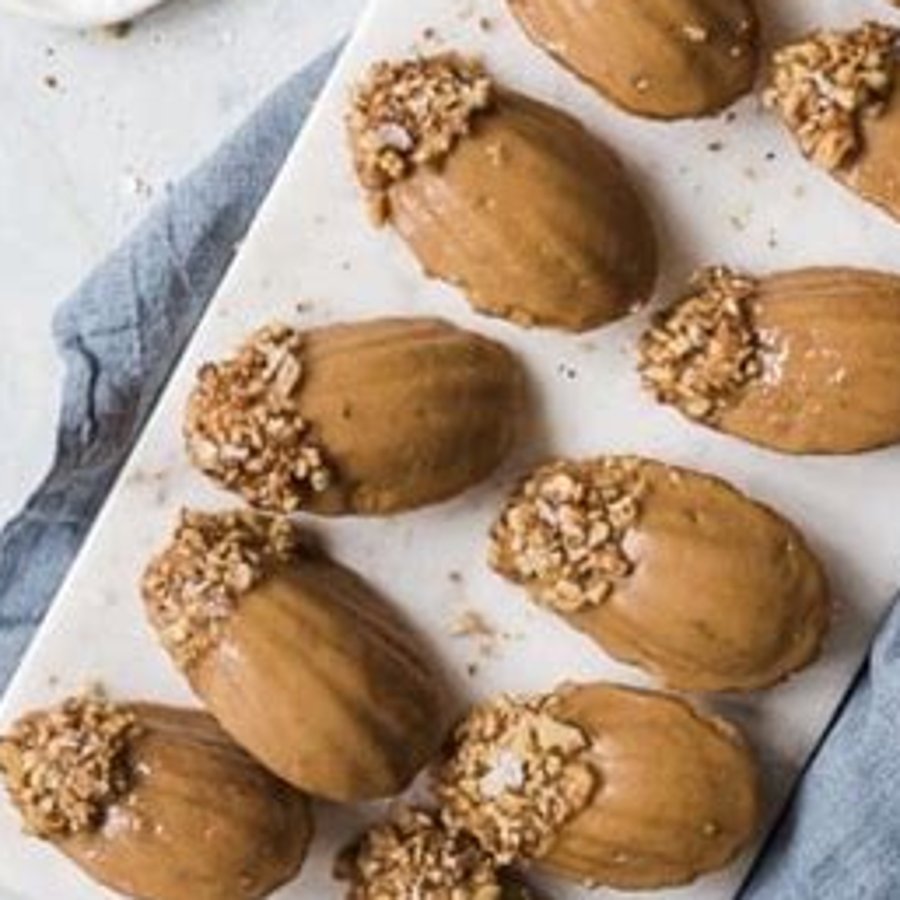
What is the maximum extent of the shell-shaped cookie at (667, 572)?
around 7.9 cm
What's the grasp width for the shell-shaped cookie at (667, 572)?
Just about 4.6 cm.
